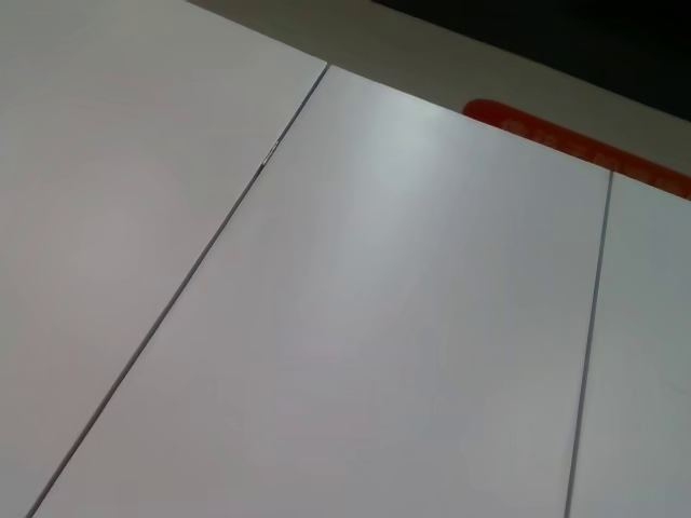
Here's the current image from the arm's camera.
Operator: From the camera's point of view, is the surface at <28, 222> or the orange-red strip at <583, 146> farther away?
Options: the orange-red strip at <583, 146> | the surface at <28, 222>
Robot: the orange-red strip at <583, 146>
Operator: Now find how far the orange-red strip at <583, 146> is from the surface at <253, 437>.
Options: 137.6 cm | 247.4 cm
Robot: 137.6 cm
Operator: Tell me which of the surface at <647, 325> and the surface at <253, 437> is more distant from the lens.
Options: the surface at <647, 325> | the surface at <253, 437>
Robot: the surface at <647, 325>
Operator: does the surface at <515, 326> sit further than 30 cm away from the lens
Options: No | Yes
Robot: Yes
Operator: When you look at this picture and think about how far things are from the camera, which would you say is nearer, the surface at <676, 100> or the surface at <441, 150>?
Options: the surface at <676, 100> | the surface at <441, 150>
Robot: the surface at <441, 150>
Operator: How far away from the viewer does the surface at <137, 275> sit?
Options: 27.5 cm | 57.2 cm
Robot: 57.2 cm
